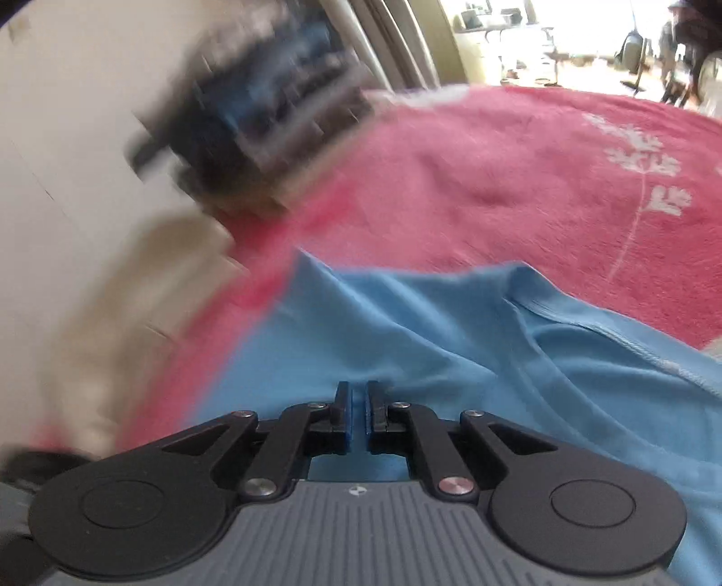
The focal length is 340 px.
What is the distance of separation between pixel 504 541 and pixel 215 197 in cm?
40.3

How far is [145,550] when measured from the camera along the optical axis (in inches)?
1.39

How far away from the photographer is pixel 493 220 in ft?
0.71

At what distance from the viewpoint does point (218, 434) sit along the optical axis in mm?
75

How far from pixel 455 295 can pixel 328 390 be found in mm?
86

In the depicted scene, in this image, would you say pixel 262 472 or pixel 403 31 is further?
pixel 403 31

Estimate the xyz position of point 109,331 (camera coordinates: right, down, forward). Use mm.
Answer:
(-231, 21, 243)

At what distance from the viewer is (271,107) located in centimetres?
29.1

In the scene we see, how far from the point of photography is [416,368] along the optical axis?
0.16 meters

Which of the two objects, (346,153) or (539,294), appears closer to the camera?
(539,294)

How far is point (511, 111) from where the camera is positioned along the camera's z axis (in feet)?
1.01

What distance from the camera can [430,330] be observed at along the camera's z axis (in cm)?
17.4

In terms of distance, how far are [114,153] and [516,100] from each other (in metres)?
1.11

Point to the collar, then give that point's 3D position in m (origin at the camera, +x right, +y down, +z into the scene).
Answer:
(582, 324), at (0.108, 0.008, 0.138)

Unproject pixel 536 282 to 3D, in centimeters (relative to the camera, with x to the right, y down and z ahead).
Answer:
(9.5, -1.4, 16.3)

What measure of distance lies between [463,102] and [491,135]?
4.87 inches

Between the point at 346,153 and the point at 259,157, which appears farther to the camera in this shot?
the point at 346,153

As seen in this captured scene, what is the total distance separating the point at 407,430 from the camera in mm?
86
